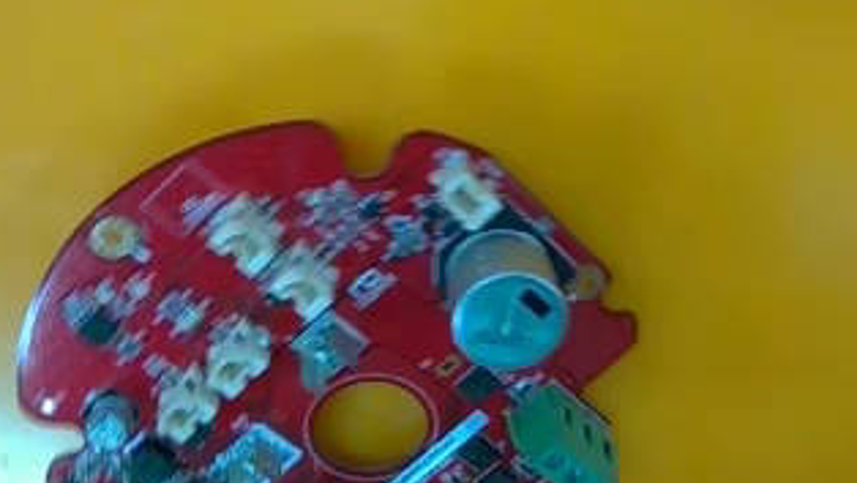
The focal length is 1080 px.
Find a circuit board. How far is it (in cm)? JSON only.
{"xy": [195, 342], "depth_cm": 15.9}
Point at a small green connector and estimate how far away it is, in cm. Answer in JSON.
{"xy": [555, 432], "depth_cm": 16.5}
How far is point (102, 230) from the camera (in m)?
0.151
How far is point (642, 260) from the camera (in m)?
0.173
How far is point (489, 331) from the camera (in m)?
0.151
